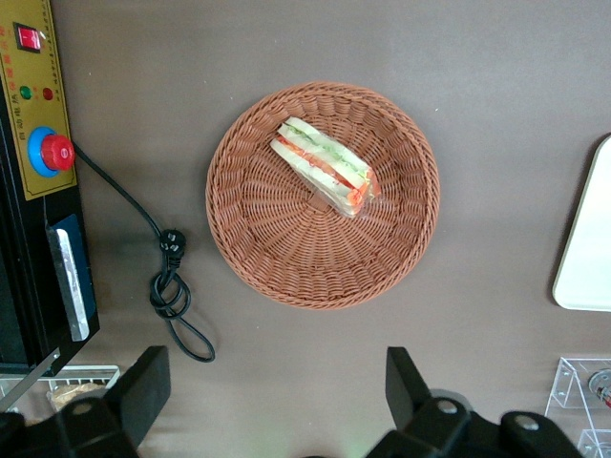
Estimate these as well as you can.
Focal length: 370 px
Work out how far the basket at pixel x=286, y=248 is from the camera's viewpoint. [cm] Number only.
52.7
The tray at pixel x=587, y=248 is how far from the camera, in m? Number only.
0.538
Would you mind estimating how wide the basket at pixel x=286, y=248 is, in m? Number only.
0.293
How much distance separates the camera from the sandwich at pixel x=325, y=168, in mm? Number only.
402
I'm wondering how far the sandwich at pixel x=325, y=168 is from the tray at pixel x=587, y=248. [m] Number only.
0.424
